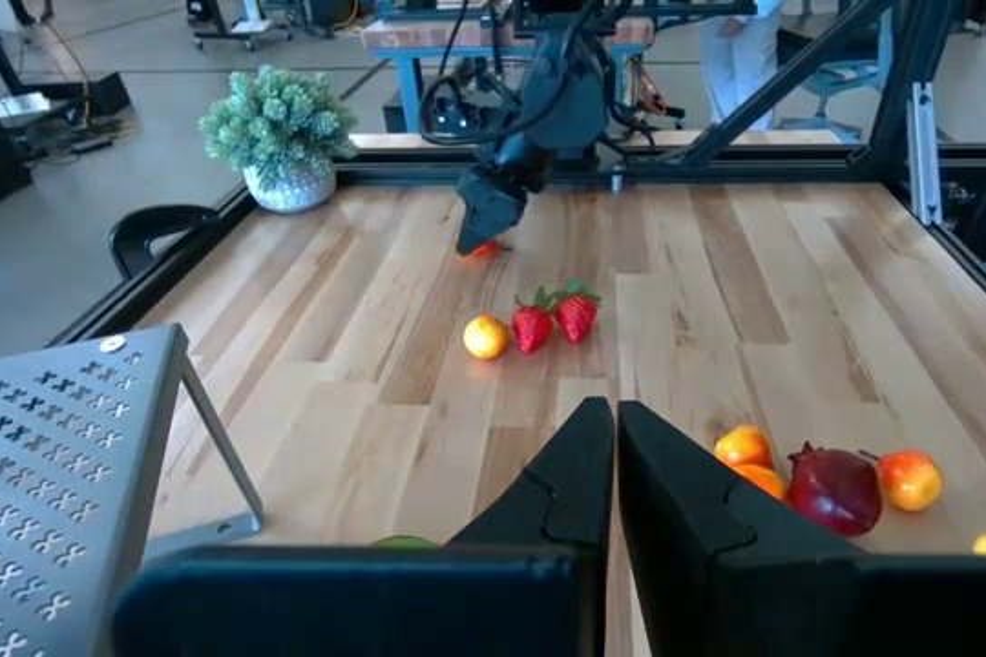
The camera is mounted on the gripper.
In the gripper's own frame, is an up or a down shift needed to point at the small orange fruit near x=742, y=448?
Down
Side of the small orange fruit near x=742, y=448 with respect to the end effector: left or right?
Right
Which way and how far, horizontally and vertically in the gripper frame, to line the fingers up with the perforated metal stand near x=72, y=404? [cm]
Left 19 centimetres, down 5 centimetres
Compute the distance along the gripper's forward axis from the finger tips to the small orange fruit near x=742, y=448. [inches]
8 inches
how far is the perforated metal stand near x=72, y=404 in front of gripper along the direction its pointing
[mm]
101 millimetres
